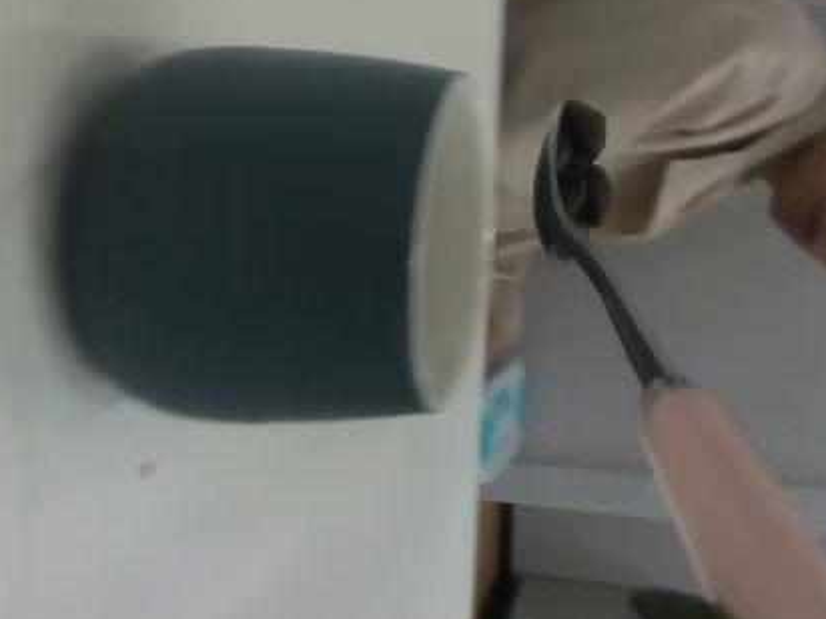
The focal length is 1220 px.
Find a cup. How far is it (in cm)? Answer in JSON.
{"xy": [249, 231], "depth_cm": 26.3}
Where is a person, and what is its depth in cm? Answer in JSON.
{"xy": [690, 89], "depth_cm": 105.0}
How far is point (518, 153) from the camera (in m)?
1.05
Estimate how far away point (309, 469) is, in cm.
49.0
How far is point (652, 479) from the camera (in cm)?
160.3
